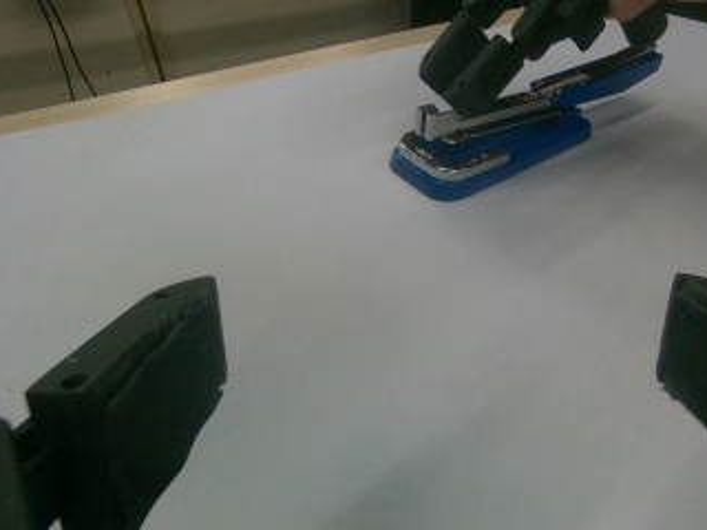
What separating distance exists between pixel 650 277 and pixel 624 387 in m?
0.068

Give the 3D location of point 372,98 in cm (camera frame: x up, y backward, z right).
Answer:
(12.6, -36.3, 1.5)

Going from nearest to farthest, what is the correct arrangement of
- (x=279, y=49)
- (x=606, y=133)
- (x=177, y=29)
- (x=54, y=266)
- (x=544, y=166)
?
1. (x=54, y=266)
2. (x=544, y=166)
3. (x=606, y=133)
4. (x=177, y=29)
5. (x=279, y=49)

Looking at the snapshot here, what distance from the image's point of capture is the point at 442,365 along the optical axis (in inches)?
7.09

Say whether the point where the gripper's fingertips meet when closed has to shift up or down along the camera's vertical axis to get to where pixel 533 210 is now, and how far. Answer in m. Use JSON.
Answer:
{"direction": "up", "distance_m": 0.036}

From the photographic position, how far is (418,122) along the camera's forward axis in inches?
10.07

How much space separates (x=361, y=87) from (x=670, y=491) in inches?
13.06

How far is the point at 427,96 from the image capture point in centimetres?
36.4

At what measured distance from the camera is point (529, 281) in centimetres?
21.1

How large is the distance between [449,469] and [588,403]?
57mm

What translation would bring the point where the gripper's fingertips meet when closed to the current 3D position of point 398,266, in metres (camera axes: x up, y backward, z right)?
(0.007, -0.110, 0.003)

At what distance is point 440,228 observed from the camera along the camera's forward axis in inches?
9.49

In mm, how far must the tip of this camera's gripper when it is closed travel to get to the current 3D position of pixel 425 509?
72

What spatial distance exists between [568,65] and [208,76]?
33.1 cm

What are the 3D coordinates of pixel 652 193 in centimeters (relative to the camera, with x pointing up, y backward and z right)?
(4.1, -25.8, 16.9)

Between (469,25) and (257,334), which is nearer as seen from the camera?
(257,334)

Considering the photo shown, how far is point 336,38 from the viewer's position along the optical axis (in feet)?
5.333

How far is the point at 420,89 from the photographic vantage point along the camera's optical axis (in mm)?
371

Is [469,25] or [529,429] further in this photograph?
[469,25]

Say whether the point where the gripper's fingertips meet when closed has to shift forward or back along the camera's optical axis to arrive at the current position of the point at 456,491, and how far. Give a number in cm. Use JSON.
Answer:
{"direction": "forward", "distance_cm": 3.3}

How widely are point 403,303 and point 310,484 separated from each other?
3.26 inches

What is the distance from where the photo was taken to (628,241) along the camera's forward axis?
0.228 metres

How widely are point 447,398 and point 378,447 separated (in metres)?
0.030

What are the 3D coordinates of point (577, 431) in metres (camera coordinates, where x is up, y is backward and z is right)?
(-0.057, -0.157, 0.076)

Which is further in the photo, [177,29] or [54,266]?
[177,29]

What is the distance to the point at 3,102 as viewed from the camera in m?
1.173

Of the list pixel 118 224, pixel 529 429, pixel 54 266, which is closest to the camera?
pixel 529 429
